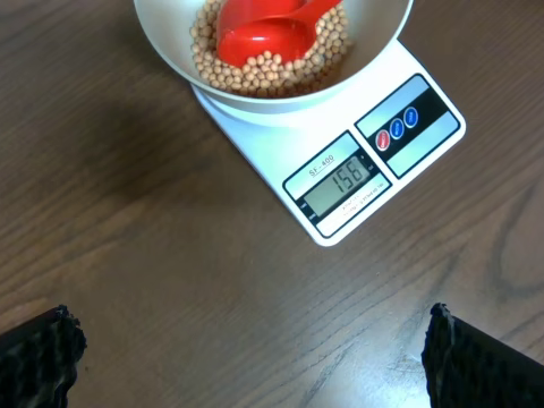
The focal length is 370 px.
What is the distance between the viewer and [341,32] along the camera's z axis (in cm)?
27.5

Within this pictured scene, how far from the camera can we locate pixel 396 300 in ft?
0.970

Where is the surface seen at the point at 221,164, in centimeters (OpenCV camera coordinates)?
(-4.3, -3.3, 30.7)

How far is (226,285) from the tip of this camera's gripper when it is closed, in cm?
20.4

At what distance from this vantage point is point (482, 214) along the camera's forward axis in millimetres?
306

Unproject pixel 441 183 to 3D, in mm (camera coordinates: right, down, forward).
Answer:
(139, -17, 309)

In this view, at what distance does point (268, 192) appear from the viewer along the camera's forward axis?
305mm

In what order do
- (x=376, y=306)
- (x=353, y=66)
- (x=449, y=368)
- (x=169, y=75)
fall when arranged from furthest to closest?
(x=169, y=75) → (x=376, y=306) → (x=353, y=66) → (x=449, y=368)

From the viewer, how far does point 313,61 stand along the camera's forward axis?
27.3cm

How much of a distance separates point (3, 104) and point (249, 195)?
23.2 cm

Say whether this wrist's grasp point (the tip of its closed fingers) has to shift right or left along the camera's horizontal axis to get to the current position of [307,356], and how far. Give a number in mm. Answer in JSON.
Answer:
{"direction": "right", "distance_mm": 33}

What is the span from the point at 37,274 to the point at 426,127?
336 millimetres

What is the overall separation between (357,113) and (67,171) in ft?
0.803

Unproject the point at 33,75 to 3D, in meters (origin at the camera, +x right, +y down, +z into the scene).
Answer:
(-0.212, -0.114, 0.315)

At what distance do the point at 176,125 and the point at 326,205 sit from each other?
0.144 m

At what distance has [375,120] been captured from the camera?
0.960 feet

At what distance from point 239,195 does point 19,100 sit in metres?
0.213

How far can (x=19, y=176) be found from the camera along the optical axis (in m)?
0.302

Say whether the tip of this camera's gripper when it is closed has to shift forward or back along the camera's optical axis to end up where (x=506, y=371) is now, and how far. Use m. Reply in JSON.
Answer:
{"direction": "back", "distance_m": 0.024}

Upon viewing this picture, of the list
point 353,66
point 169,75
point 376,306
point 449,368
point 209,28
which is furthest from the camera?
point 169,75

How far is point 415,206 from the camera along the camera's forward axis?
12.05 inches

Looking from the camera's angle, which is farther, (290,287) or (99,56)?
(99,56)

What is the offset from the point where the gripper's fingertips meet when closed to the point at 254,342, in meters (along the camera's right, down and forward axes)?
(-0.009, 0.076, 0.194)

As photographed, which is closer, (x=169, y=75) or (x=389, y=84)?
(x=389, y=84)

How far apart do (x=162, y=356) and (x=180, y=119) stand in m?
0.194

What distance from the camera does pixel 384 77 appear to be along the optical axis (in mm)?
296

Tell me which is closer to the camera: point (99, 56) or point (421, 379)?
point (421, 379)
